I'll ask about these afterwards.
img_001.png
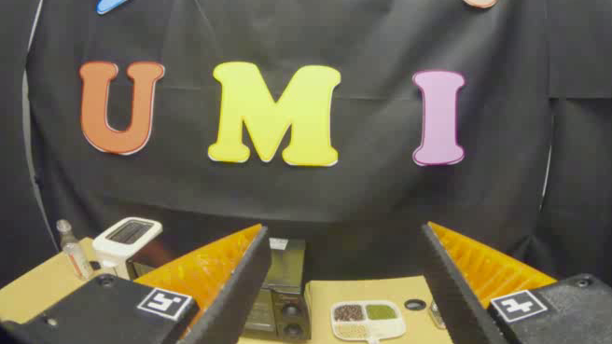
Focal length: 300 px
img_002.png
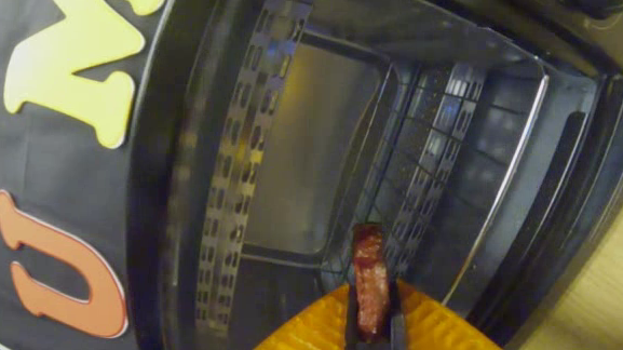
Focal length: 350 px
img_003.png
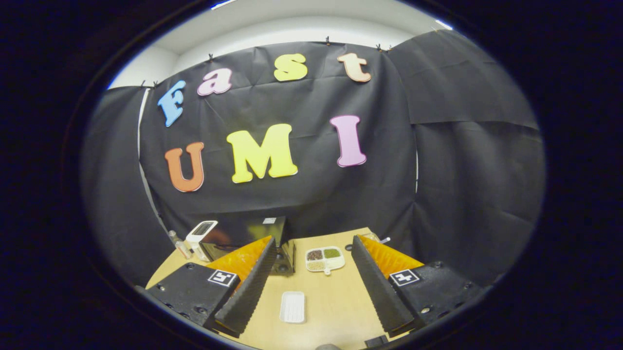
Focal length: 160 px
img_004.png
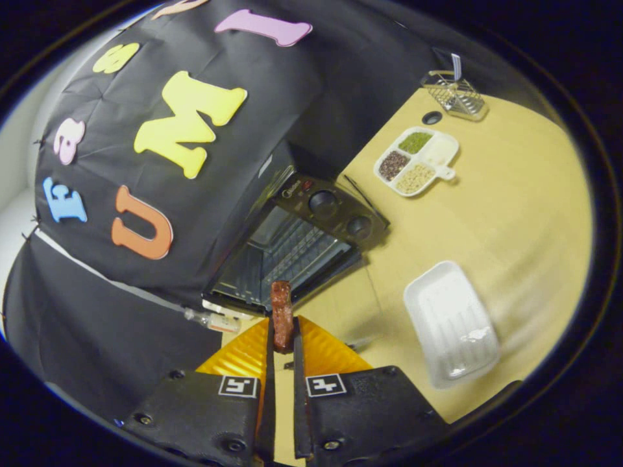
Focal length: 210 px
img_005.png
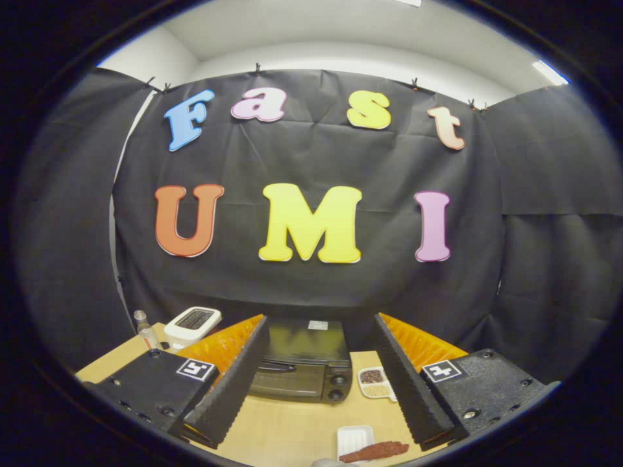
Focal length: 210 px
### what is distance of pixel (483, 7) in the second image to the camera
roughly 97 millimetres

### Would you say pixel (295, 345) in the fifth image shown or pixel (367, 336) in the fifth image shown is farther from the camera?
pixel (367, 336) in the fifth image shown

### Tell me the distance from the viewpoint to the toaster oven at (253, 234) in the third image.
roughly 506 millimetres

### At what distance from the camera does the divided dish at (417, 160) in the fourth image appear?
roughly 326 millimetres

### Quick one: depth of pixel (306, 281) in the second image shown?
roughly 318 millimetres

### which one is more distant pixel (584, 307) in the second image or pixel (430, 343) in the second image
pixel (584, 307) in the second image

